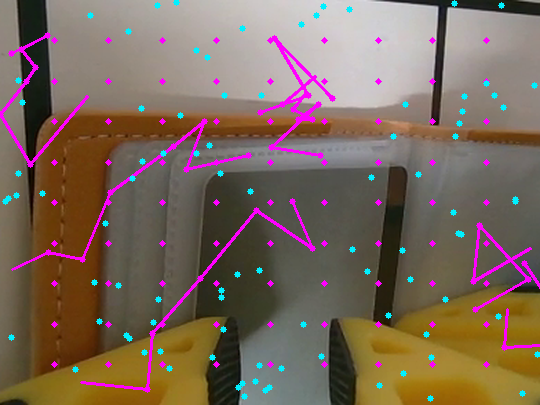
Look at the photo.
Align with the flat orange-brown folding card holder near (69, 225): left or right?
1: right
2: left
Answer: 2
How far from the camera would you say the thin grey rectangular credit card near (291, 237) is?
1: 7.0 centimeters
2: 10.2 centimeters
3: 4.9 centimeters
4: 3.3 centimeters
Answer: 2
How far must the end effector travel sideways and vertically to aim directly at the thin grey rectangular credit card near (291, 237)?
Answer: right by 0.2 centimeters and up by 1.1 centimeters
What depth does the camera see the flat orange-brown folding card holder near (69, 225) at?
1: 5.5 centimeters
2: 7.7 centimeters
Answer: 2
